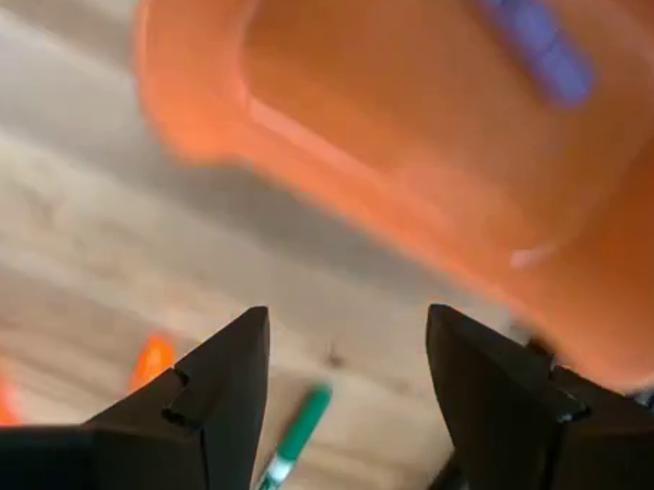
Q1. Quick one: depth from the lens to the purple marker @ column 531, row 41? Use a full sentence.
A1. The distance from the camera to the purple marker @ column 531, row 41 is 18.6cm.

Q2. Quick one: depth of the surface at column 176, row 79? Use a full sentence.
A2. The distance from the camera to the surface at column 176, row 79 is 13.0cm.

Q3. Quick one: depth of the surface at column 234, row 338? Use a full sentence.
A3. The distance from the camera to the surface at column 234, row 338 is 8.6cm.

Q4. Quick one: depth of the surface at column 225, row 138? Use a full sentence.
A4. The distance from the camera to the surface at column 225, row 138 is 15.2cm.

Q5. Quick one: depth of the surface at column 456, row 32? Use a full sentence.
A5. The distance from the camera to the surface at column 456, row 32 is 19.0cm.

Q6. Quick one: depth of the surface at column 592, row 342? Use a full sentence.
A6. The distance from the camera to the surface at column 592, row 342 is 17.9cm.

